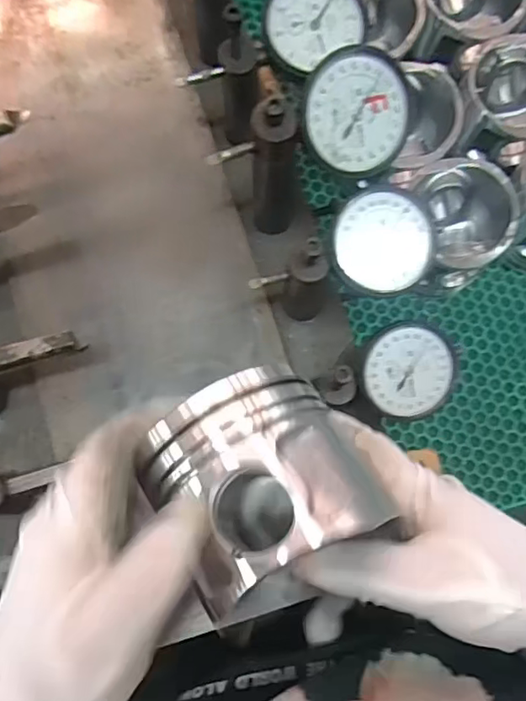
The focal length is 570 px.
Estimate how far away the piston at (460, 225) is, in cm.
44.7
